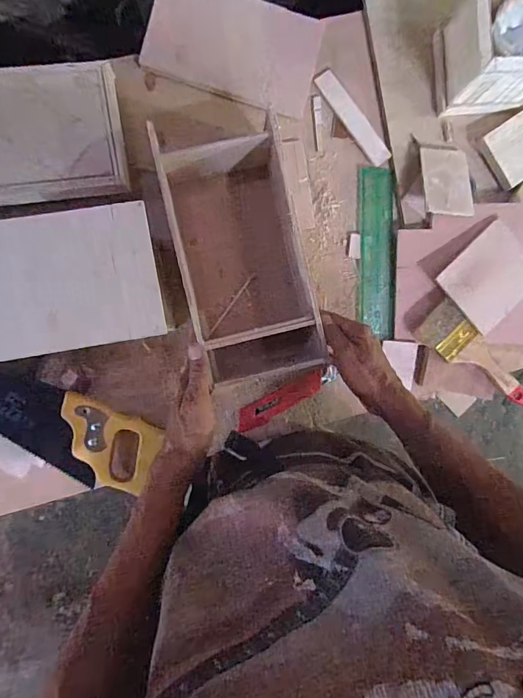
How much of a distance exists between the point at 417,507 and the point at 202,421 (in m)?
0.209

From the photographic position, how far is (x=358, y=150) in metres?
0.588

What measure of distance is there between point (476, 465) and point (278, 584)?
21.9 centimetres

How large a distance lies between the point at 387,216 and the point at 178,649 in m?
0.548

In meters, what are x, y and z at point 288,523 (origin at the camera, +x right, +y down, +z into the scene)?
(0.020, 0.124, 0.302)

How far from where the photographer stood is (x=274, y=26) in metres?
0.566

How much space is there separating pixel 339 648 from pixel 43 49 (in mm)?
961

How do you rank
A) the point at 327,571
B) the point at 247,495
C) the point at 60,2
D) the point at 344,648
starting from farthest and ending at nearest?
the point at 60,2, the point at 247,495, the point at 327,571, the point at 344,648

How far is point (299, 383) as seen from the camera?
0.589 meters

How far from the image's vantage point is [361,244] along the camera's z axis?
1.941 ft

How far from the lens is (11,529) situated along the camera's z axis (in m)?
1.364

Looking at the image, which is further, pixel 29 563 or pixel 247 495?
pixel 29 563

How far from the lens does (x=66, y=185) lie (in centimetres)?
53.2

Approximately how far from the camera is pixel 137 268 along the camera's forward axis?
449 mm

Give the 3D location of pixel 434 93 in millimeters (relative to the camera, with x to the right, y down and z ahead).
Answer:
(235, -346, 585)

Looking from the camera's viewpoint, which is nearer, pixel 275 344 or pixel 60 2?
pixel 275 344

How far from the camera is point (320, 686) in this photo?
19.8 cm

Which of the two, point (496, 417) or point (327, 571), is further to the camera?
point (496, 417)

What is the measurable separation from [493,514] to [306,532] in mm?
186

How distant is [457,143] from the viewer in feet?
1.915

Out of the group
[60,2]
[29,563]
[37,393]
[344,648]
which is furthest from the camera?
[29,563]

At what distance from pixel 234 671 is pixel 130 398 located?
0.401 meters

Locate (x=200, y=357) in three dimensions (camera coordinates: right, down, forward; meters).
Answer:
(-0.061, 0.009, 0.434)
